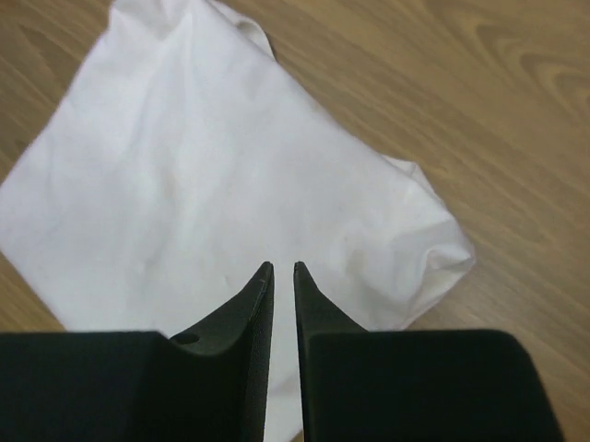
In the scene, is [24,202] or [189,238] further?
[24,202]

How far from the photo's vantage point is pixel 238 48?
21.1 cm

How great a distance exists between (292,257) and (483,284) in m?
0.11

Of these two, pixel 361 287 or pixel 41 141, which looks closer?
pixel 361 287

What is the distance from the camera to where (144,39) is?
0.730 feet

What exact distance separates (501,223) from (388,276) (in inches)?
2.84

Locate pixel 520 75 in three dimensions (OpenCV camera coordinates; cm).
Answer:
(12.6, -8.4, 20.2)

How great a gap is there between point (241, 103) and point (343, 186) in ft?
0.26

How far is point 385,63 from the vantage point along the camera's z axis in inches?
8.59

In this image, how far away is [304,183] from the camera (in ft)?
0.70

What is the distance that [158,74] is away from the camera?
0.23 m

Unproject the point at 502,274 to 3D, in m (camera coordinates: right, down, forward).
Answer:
(0.117, 0.030, 0.205)

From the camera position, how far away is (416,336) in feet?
0.11

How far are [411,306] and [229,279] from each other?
0.11m

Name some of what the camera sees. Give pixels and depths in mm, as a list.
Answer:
- white cloth (203,157): 223 mm

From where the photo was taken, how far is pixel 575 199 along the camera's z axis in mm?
197

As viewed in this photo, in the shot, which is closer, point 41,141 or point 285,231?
point 285,231

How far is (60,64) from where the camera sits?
27.0 cm
